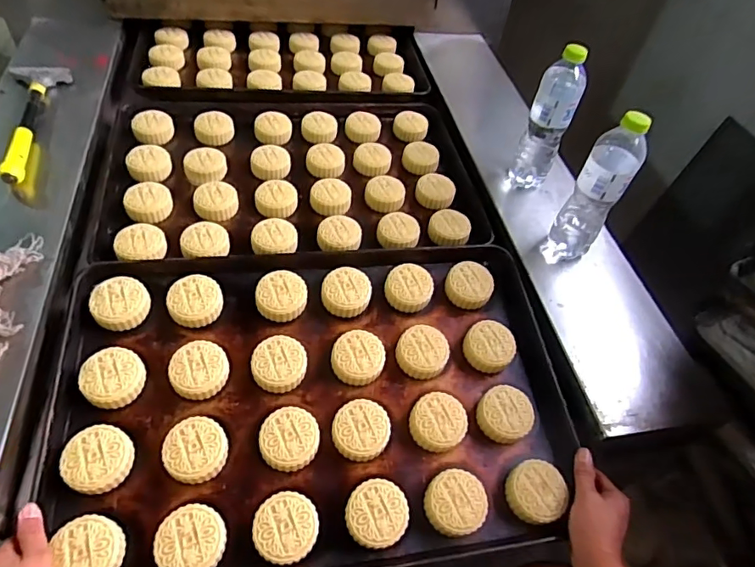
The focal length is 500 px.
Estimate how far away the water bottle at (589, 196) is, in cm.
68.8
